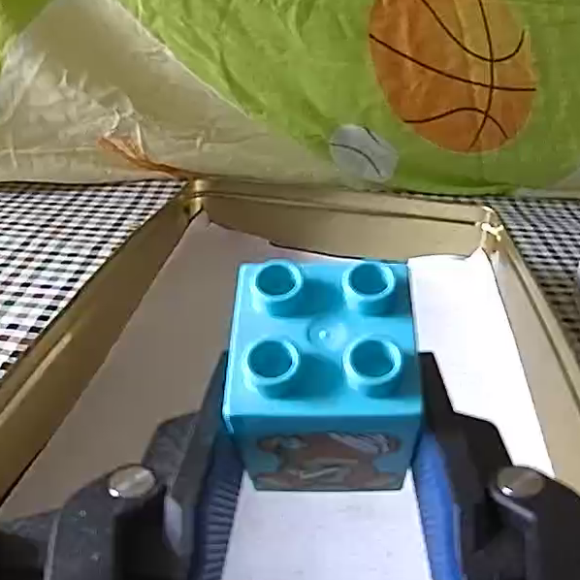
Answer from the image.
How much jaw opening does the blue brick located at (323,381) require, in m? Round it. I'd say 0.03 metres.
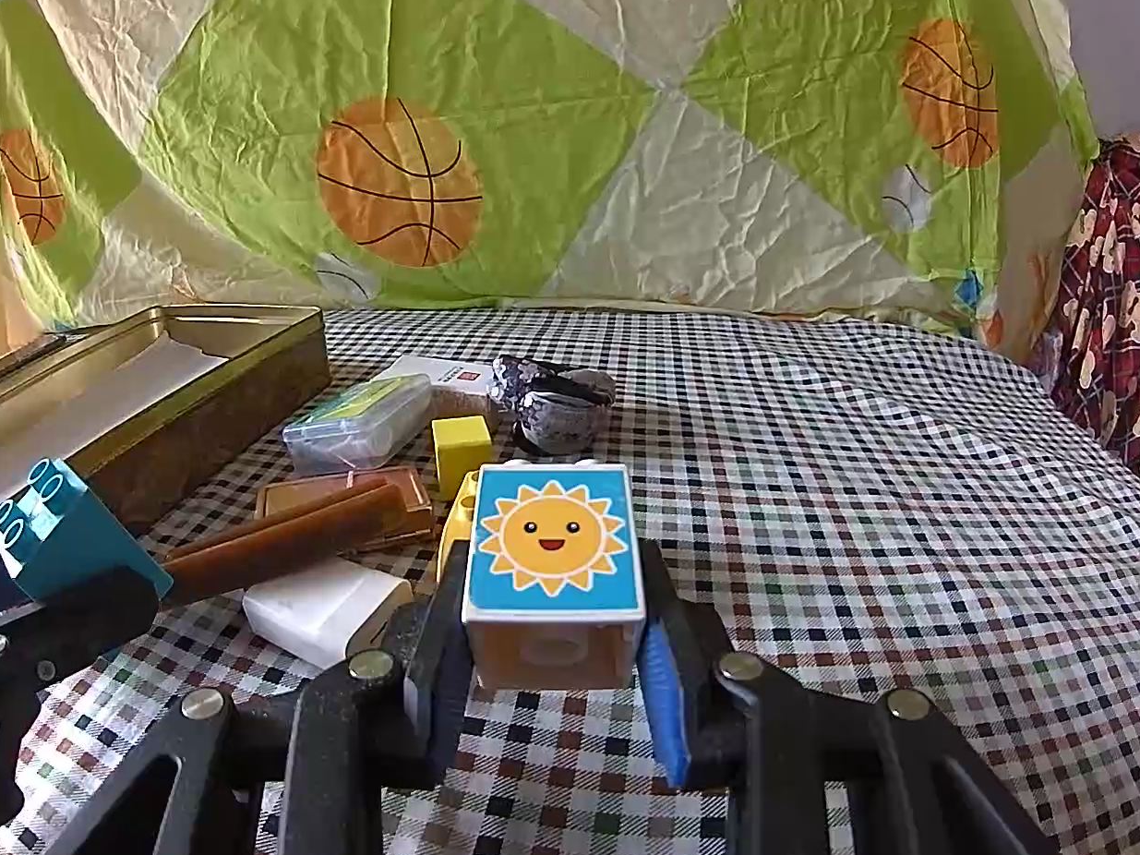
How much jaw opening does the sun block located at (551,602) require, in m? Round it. I'd say 0.03 metres.
